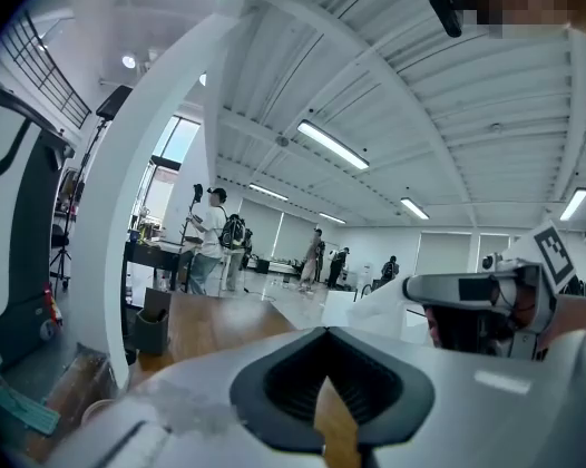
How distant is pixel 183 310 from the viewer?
0.63m

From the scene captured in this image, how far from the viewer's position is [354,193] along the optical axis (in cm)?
386.3

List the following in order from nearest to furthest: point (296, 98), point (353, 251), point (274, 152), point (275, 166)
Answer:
point (296, 98) → point (274, 152) → point (275, 166) → point (353, 251)

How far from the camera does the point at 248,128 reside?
2.38 m

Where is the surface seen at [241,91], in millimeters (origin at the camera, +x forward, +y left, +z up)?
(1872, 745, 1870)

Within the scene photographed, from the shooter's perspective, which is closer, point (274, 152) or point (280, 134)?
point (280, 134)

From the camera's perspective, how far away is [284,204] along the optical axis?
4953 millimetres

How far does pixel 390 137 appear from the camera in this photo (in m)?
1.88

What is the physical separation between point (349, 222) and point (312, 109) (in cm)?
325.5

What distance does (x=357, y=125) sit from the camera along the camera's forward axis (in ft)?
6.23

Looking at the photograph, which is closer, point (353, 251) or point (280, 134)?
point (280, 134)

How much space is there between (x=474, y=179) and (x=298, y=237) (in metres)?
4.30

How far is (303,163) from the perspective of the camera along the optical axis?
332.1 cm

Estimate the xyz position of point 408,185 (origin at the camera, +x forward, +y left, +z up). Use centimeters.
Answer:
(275.0, -220.4, 97.8)

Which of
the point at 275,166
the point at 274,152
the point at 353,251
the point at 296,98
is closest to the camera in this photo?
the point at 296,98

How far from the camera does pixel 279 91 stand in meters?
1.75

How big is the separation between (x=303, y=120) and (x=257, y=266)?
413.5 centimetres

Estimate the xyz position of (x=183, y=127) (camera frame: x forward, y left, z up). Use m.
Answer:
(4.923, 3.860, 3.618)

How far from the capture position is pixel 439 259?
124.41 inches

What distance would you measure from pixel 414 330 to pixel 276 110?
3.32 metres

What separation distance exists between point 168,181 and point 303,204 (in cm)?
444.2

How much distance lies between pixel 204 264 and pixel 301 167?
104.78 inches
